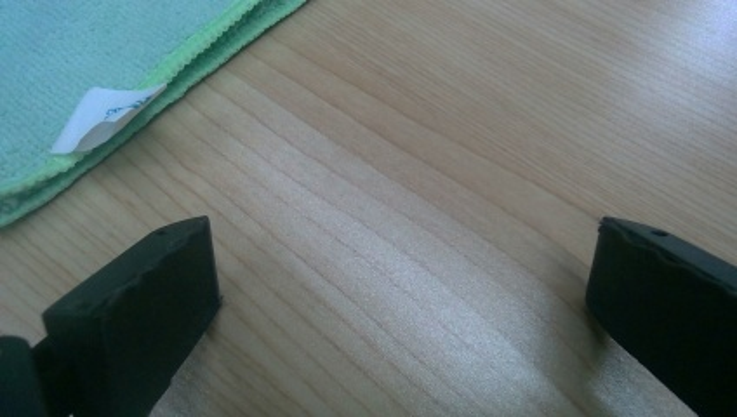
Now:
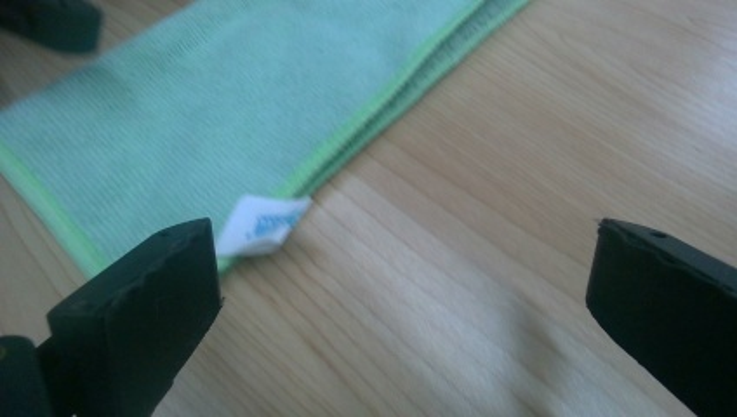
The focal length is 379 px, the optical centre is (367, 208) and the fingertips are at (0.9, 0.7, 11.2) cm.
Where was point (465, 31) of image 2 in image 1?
out of view
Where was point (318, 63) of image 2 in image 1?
out of view
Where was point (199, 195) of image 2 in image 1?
[38, 91]
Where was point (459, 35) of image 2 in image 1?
out of view
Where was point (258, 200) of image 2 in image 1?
[109, 93]
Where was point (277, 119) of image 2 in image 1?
[141, 11]
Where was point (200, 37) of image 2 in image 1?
out of view
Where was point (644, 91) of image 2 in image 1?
out of view
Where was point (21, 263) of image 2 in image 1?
out of view
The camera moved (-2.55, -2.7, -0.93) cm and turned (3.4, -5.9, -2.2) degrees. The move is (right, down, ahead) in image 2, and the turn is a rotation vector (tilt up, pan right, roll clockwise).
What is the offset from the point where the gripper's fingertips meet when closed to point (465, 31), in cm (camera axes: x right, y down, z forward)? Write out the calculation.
Match in image 1: out of view, so can't triangulate
Depth by eye ≈ 17.4 cm
Right of the camera = (x - centre x) * depth / focal length = (465 - 367) * 17.4 / 379 = 4.5 cm
Down from the camera = (y - centre y) * depth / focal length = (31 - 208) * 17.4 / 379 = -8.1 cm
Offset = (right, down, depth) - fingertips = (4.5, -8.1, 17.4) - (0.9, 0.7, 11.2) = (3.6, -8.8, 6.2) cm
Would the fingertips close on that exact spot? no
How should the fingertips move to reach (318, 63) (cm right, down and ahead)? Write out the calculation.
Match in image 1: out of view, so can't triangulate
Depth by eye ≈ 16.4 cm
Right of the camera = (x - centre x) * depth / focal length = (318 - 367) * 16.4 / 379 = -2.1 cm
Down from the camera = (y - centre y) * depth / focal length = (63 - 208) * 16.4 / 379 = -6.3 cm
Offset = (right, down, depth) - fingertips = (-2.1, -6.3, 16.4) - (0.9, 0.7, 11.2) = (-3.0, -7.0, 5.2) cm
Would the fingertips close on that exact spot? no
